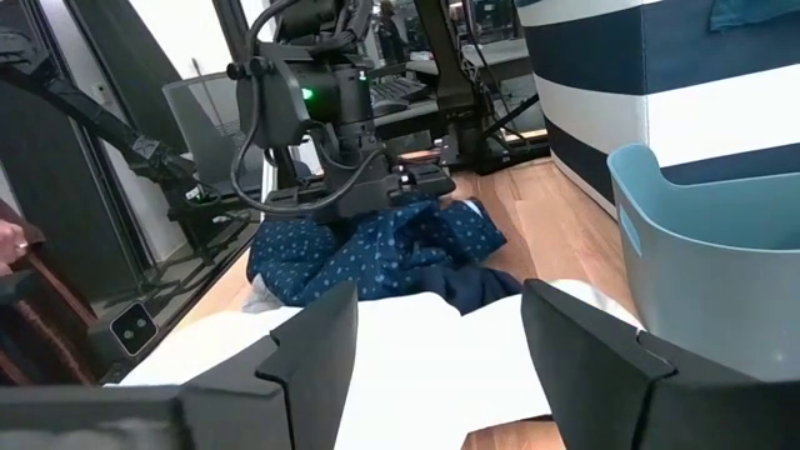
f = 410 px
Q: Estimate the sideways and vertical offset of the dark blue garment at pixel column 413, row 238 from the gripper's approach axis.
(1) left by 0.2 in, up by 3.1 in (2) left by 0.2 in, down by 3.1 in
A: 2
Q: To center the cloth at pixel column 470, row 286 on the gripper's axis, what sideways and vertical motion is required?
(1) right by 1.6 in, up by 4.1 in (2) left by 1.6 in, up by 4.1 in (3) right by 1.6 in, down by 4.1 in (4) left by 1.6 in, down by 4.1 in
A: 3
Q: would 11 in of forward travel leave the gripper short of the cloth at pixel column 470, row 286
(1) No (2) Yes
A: 1
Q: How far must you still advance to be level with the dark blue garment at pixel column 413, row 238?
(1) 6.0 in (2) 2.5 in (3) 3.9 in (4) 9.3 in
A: 4
